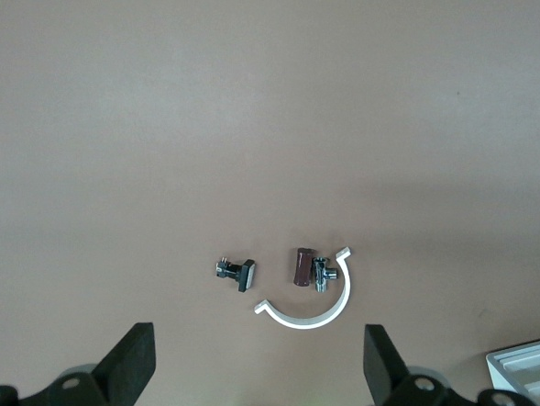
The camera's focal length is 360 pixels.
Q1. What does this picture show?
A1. A few small dark parts and a curved white piece lie on a plain beige surface, with black gripper fingers at the bottom and part of a pale container at the right edge.

Q2. What's the depth of the spot at pixel x=432, y=256 in this frame? Report lengths in cm. Digits only.
A2. 60.5

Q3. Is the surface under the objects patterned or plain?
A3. Plain, with a slight sheen

Q4. What's the depth of the fitting at x=322, y=274 in this frame? Report lengths in cm. Digits only.
A4. 60.9

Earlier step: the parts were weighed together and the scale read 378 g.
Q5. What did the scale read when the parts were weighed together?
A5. 378 g

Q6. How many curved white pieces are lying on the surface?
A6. There is one curved white piece.

Q7. camera to the spot at x=331, y=314 distance pls
Report lengths in cm. Digits only.
A7. 61.9

